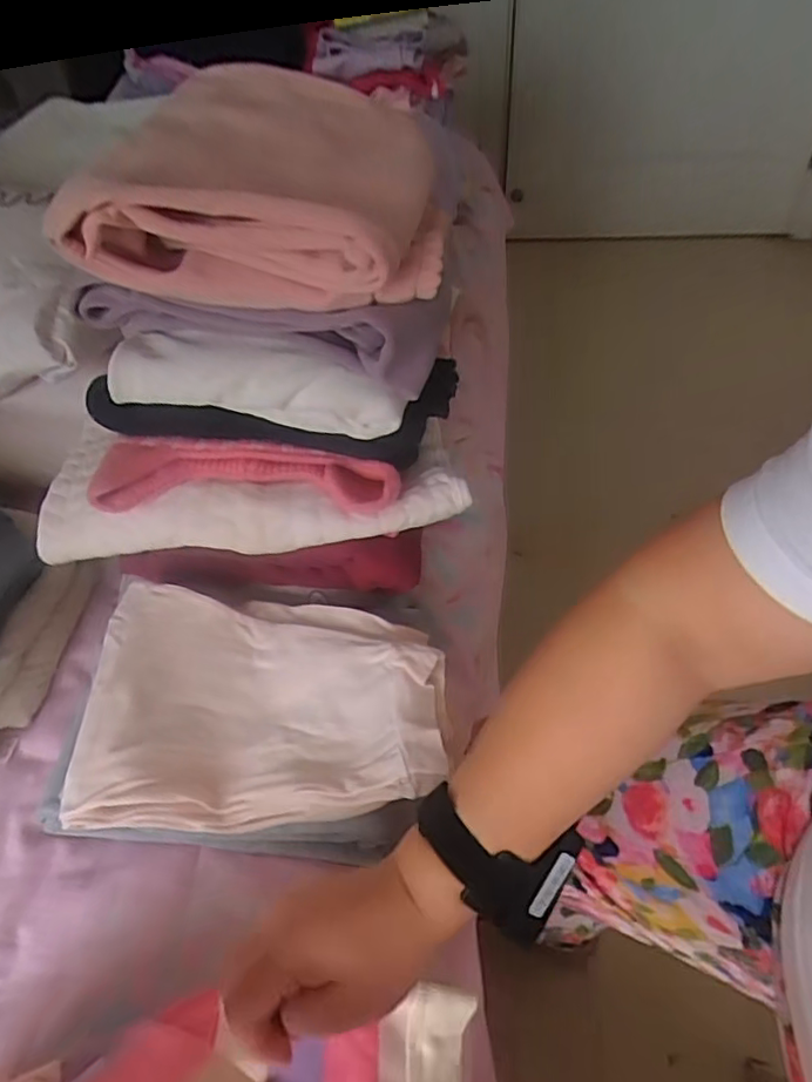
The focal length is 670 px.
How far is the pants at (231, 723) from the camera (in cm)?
45.8
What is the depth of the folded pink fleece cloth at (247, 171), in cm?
39.6
